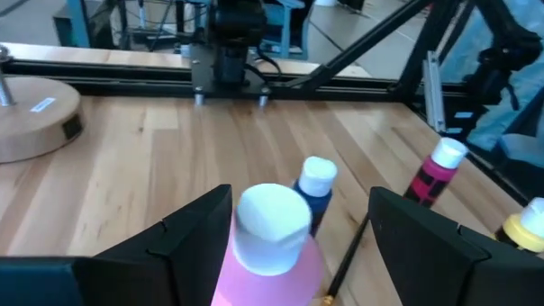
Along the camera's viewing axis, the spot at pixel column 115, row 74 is 18.4 in out.
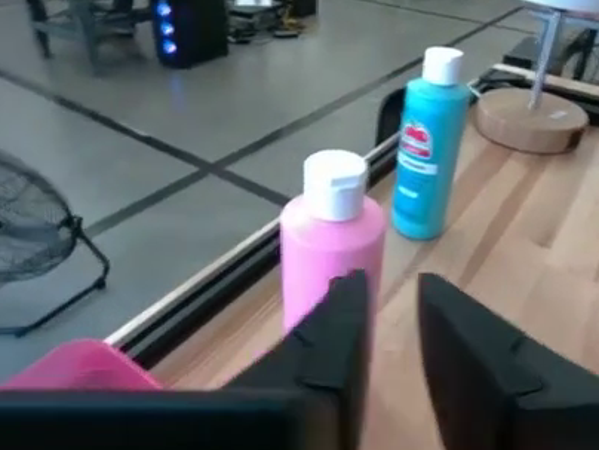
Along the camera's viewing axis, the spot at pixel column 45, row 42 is 143.9 in out.
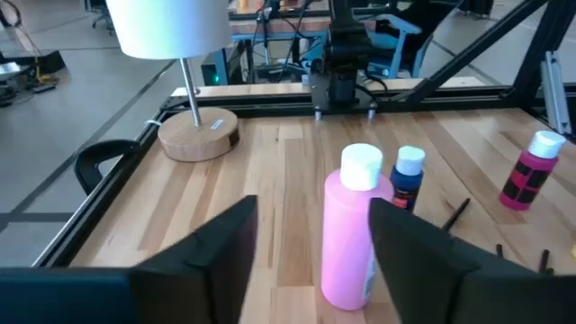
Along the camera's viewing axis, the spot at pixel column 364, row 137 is 20.5 in out.
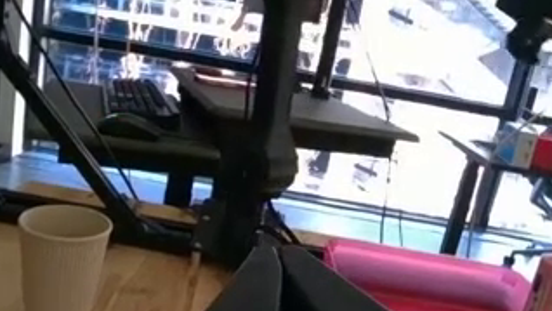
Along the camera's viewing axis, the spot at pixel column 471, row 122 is 142.4 in out.
